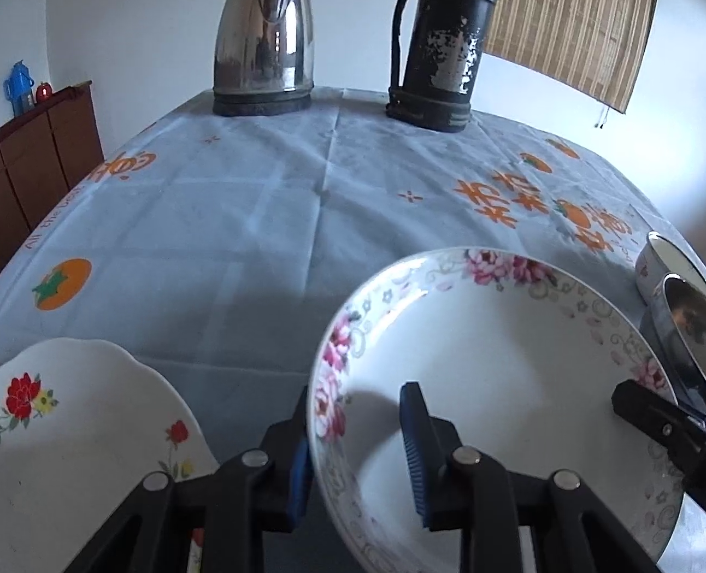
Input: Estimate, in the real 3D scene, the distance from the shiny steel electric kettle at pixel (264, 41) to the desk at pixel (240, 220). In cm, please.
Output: 32.6
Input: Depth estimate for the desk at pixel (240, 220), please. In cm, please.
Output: 23.6
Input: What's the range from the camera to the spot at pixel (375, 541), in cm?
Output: 7.9
